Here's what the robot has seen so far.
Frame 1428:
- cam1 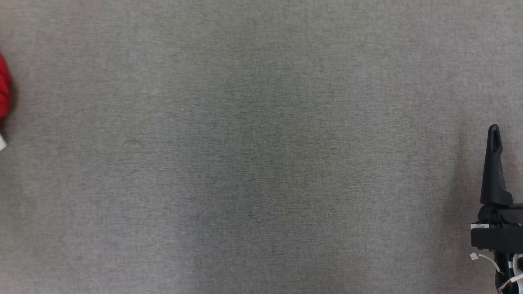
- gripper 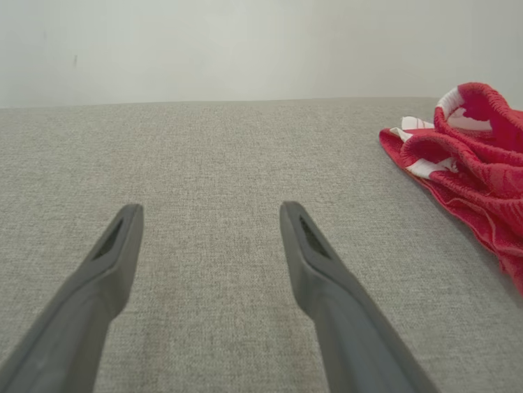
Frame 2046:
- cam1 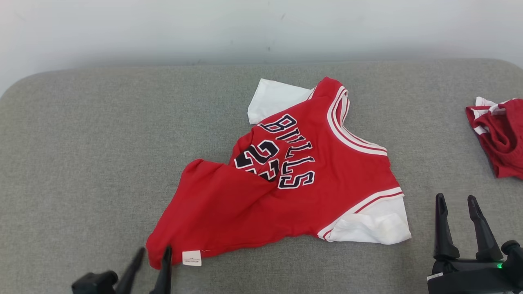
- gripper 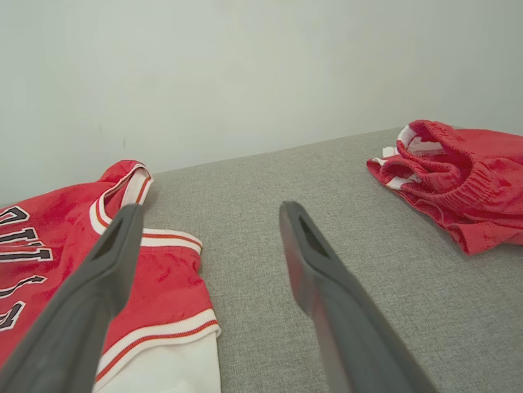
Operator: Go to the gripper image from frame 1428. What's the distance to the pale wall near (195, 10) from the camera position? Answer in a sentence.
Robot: Along the camera's viewing axis, the pale wall near (195, 10) is 44.6 cm out.
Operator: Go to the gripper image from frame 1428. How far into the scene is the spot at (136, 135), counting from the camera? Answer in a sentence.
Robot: Relative to the camera, the spot at (136, 135) sits at a depth of 26.3 cm.
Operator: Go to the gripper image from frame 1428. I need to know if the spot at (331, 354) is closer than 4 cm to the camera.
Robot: Nope.
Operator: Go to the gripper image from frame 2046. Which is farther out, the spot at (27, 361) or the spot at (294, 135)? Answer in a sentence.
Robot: Looking at the spot at (27, 361) and the spot at (294, 135), the one further back is the spot at (294, 135).
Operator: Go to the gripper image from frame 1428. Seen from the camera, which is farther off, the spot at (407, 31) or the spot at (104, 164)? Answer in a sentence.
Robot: Of the spot at (407, 31) and the spot at (104, 164), the one with the larger depth is the spot at (407, 31).
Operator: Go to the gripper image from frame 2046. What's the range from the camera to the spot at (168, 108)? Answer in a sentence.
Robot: The spot at (168, 108) appears at a camera distance of 57.8 cm.
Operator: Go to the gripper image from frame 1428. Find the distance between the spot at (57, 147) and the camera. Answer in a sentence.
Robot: Along the camera's viewing axis, the spot at (57, 147) is 23.7 cm out.
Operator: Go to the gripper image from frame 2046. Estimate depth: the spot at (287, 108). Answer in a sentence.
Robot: By my estimate, the spot at (287, 108) is 60.8 cm from the camera.
